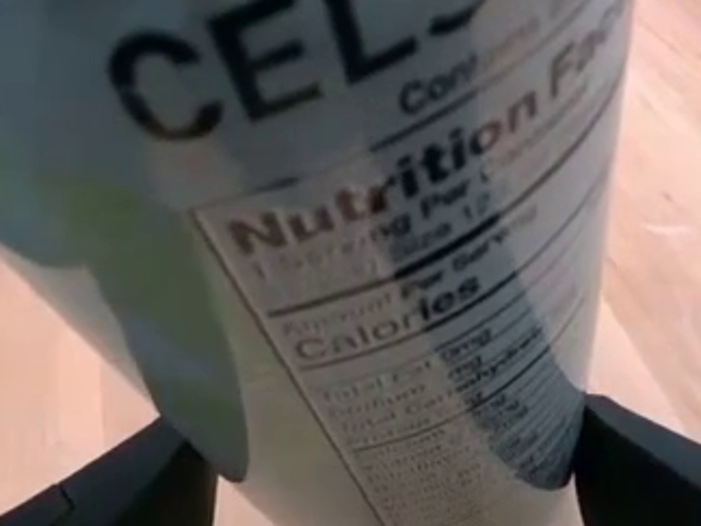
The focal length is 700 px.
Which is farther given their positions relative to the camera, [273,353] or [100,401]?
[100,401]

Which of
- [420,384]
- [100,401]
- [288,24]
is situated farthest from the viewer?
[100,401]

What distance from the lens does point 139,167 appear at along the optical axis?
4.1 cm

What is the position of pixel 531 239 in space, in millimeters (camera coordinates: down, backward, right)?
(-2, -56, 14)

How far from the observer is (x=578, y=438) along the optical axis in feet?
0.33

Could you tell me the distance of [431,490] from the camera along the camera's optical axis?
0.08m

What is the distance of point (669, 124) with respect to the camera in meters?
0.22

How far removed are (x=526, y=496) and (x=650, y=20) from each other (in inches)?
8.12

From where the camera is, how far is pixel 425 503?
0.262ft

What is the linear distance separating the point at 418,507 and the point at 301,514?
0.56 inches

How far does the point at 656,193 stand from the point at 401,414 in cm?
16.4

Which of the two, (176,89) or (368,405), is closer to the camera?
(176,89)

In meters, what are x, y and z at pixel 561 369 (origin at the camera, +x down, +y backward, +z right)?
(0.011, -0.074, 0.022)

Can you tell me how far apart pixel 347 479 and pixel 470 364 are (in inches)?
0.84

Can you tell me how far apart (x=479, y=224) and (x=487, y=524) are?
2.14 inches

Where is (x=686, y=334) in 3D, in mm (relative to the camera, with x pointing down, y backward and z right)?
(18, -175, 84)

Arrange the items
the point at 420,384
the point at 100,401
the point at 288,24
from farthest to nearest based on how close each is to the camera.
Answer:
1. the point at 100,401
2. the point at 420,384
3. the point at 288,24

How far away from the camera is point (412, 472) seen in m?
0.07

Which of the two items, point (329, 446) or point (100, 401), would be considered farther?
point (100, 401)

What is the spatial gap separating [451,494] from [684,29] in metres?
0.21

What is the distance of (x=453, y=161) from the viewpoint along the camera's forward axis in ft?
0.15

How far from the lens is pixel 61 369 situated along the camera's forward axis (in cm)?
22.0

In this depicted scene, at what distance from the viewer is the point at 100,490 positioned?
72 millimetres
